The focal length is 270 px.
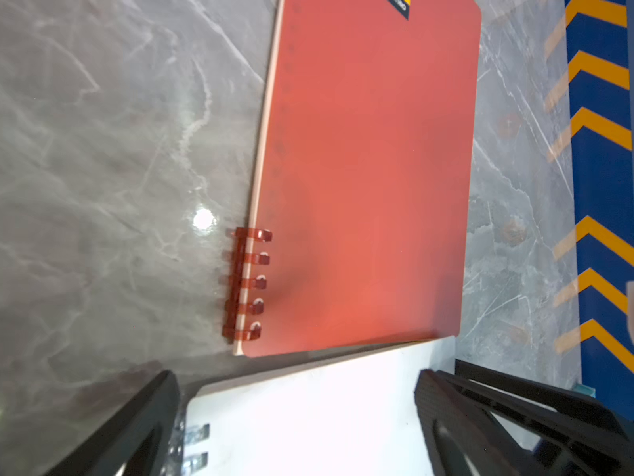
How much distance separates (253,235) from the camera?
4.57 inches

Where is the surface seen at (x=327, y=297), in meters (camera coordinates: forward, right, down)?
(0.143, 0.005, 0.030)

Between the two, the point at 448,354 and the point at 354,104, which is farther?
the point at 448,354

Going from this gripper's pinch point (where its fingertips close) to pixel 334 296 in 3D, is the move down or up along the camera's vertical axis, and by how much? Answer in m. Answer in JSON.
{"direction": "up", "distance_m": 0.020}

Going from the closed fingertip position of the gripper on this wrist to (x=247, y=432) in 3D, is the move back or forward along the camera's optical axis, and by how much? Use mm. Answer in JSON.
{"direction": "forward", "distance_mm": 19}

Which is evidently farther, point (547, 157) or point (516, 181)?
point (547, 157)

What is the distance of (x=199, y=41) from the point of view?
106 mm

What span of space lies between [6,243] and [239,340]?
0.267ft

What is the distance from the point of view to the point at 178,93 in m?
0.10

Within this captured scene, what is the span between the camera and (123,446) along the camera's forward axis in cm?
6.3

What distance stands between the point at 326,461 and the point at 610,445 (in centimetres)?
12.9

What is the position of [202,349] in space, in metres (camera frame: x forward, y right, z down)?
(0.108, -0.048, 0.043)

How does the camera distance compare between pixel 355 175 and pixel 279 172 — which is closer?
pixel 279 172

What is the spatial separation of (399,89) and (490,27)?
0.549 feet

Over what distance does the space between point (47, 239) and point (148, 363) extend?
5.2cm

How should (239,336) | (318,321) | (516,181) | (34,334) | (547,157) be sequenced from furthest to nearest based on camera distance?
(547,157) → (516,181) → (318,321) → (239,336) → (34,334)

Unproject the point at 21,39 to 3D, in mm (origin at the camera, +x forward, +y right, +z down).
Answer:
(75, -91, -57)

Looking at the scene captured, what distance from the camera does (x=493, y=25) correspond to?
266 millimetres

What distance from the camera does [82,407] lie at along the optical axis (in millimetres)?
84

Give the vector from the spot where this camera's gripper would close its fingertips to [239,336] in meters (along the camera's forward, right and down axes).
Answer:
(0.016, -0.026, -0.010)

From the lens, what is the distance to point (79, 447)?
58 millimetres

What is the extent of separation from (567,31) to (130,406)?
27.12 inches

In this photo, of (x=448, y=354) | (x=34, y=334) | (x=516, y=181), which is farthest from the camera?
(x=516, y=181)

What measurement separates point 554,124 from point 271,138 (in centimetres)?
42.4

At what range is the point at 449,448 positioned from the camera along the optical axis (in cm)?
8.7

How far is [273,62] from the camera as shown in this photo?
0.12 meters

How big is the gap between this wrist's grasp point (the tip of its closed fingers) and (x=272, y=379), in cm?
3.2
